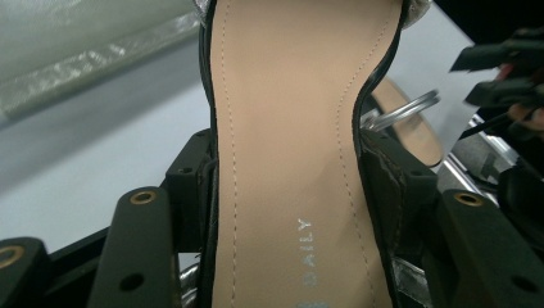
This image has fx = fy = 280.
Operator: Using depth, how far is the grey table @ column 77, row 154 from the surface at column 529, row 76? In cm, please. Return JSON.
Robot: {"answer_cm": 39}
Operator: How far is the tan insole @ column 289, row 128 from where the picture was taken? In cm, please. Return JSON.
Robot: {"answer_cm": 8}
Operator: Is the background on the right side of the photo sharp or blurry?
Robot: Blurry
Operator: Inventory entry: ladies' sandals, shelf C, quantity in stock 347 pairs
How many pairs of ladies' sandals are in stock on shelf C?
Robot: There are 347 pairs of ladies' sandals in stock on shelf C.
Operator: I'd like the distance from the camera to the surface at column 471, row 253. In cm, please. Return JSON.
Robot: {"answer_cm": 5}
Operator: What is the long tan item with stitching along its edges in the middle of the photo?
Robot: It looks like the insole of a shoe or sandal.
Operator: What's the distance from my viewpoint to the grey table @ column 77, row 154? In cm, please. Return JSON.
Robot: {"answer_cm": 20}
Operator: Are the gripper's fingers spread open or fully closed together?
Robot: Open, around the shoe
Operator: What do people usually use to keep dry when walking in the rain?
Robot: An umbrella or raincoat
